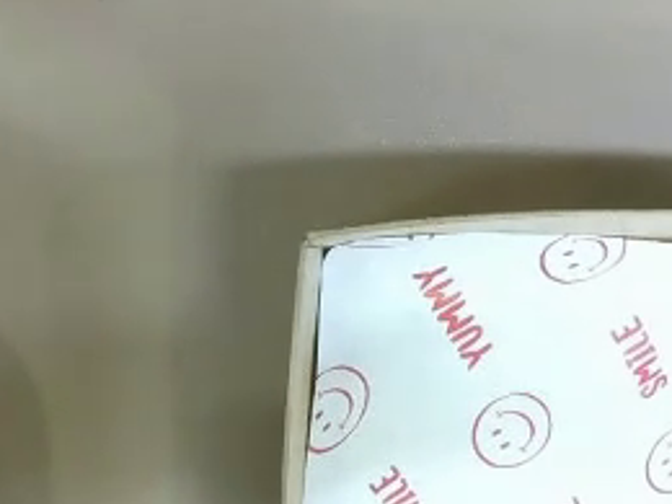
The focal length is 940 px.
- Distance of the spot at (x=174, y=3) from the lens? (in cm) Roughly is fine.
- Around 16 cm.
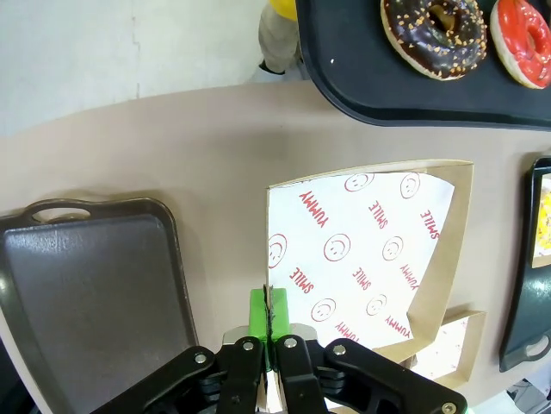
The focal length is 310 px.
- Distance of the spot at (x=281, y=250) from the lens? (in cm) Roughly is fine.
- Around 15 cm.
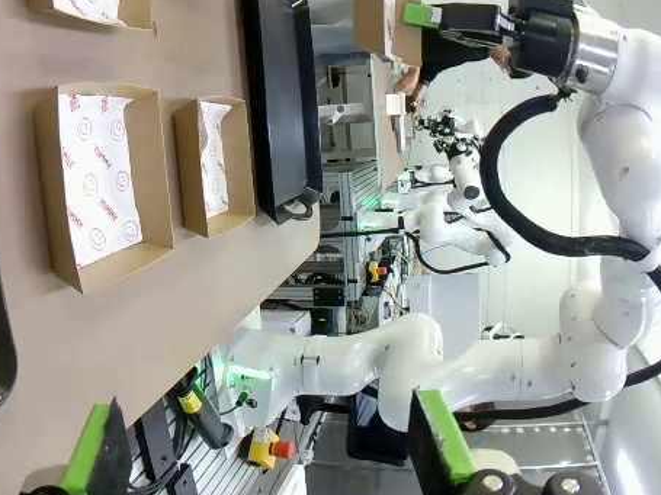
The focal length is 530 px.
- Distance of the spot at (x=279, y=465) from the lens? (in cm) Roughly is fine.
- Around 119 cm.
